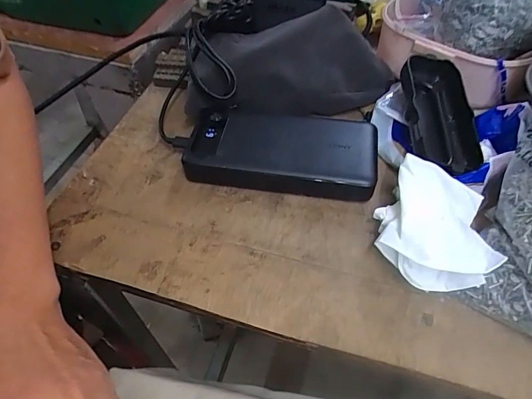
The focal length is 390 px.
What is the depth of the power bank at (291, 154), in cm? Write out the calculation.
Endpoints: (187, 143), (377, 163)
Real size ≈ 16.1 cm
Apparent size = sqrt((377 - 187)^2 + (163 - 143)^2) = 191 px
Depth = focal length * real size / apparent size = 390 * 16.1 / 191 = 32.9 cm
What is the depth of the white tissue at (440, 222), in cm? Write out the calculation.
Endpoints: (375, 209), (484, 282)
Real size ≈ 9.2 cm
Apparent size = sqrt((484 - 375)^2 + (282 - 209)^2) = 131 px
Depth = focal length * real size / apparent size = 390 * 9.2 / 131 = 27.4 cm
